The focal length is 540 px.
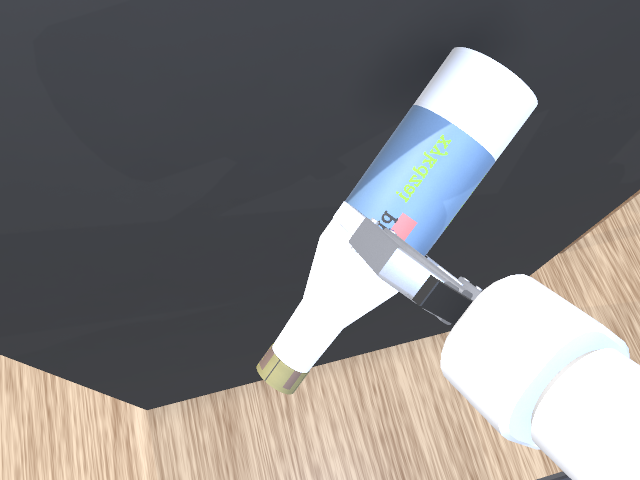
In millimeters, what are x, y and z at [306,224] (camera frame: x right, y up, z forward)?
(-13, 15, 519)

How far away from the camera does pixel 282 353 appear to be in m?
0.340

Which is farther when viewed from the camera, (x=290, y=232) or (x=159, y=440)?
(x=159, y=440)

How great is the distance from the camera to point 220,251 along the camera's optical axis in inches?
20.65

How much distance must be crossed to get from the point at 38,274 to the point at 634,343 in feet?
4.727

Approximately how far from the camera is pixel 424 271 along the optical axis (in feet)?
0.755

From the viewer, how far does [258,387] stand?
1.322 m

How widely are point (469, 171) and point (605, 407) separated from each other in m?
0.153

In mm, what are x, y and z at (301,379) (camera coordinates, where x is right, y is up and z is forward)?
(-12, -89, 346)

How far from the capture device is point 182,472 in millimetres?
1242

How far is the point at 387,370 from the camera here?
135.4cm

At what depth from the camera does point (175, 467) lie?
1245mm

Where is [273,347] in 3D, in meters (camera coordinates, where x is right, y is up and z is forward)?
(-0.030, -0.069, 0.347)

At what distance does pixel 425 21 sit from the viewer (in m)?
0.302

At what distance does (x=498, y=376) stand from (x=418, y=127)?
0.502 feet

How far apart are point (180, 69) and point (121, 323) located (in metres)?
0.438

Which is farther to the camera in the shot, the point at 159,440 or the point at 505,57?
the point at 159,440

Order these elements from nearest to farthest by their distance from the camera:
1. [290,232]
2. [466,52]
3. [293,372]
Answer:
[466,52] → [293,372] → [290,232]

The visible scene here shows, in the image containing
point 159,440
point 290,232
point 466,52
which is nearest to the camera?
point 466,52

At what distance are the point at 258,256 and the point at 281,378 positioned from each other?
0.237 meters

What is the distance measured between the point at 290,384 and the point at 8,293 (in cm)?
30.0

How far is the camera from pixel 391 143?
320mm
